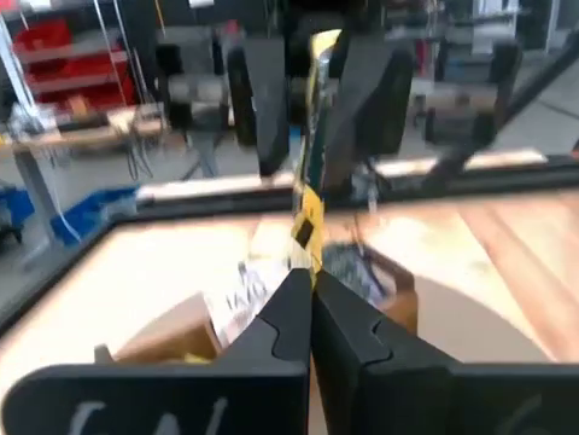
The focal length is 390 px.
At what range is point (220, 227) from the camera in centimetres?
59.0

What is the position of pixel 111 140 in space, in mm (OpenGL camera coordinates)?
(-889, 383, -1914)

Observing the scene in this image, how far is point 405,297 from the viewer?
31.6cm

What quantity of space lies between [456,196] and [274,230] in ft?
0.887

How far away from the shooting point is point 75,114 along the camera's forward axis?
237.7 cm

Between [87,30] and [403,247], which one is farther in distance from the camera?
[87,30]

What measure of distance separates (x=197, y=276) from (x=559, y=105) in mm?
4087

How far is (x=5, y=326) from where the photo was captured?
41.3cm

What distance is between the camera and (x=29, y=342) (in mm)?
397

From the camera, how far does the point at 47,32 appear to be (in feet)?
13.383

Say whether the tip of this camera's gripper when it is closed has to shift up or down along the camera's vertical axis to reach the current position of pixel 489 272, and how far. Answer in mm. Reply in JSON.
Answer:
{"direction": "down", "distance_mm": 37}

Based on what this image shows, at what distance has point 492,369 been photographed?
36 millimetres

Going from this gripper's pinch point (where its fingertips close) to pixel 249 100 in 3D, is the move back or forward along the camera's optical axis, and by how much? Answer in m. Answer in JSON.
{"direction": "forward", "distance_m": 0.087}

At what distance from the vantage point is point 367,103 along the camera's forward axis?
0.167 m

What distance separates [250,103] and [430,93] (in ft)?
0.298

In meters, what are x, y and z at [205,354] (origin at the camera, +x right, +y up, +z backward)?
(-0.066, -0.108, -0.305)

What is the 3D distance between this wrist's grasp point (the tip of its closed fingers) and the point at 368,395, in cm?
5.2

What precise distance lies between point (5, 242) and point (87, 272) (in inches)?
111.93

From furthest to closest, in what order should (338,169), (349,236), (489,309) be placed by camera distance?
(349,236) > (489,309) > (338,169)

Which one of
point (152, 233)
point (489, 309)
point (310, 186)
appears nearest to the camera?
point (310, 186)

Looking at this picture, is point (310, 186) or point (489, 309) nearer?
point (310, 186)

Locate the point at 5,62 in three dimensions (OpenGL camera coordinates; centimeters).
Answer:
(-309.7, 169.1, -411.0)

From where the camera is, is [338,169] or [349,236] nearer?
[338,169]

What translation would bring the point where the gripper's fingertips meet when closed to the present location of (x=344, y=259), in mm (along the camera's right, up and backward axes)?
(42, -17, -236)

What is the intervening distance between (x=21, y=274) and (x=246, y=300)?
263.4 centimetres

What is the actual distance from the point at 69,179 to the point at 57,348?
3665 mm

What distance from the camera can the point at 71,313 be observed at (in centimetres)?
43.5
